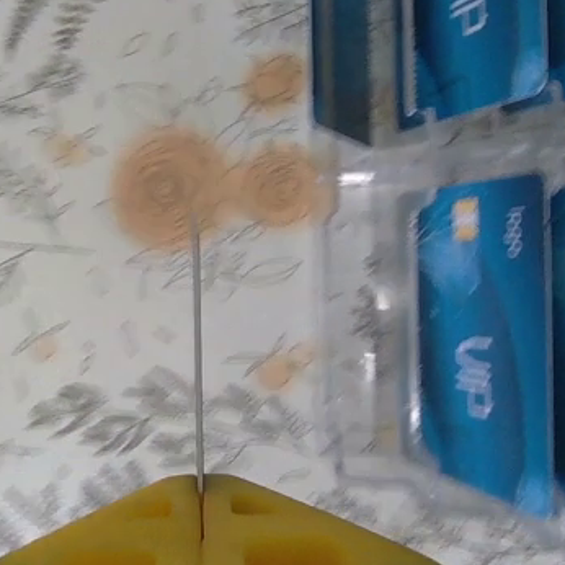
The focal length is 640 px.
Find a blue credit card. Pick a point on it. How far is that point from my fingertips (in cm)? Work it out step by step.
Where the fingertips would meet: at (200, 506), depth ~ 9.3 cm
Blue credit card: at (484, 320), depth ~ 17.1 cm
Forward = object depth - fingertip depth = 17.1 - 9.3 = 7.8 cm
Right of the fingertips ~ 7.7 cm
Down from the fingertips ~ -2.0 cm
Straight-line distance = sqrt(forward**2 + right**2 + down**2) = sqrt(7.8**2 + 7.7**2 + (-2.0)**2) = 11.1 cm
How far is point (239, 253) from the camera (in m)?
0.237
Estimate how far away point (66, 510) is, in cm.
24.8
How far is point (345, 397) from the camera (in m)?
0.230
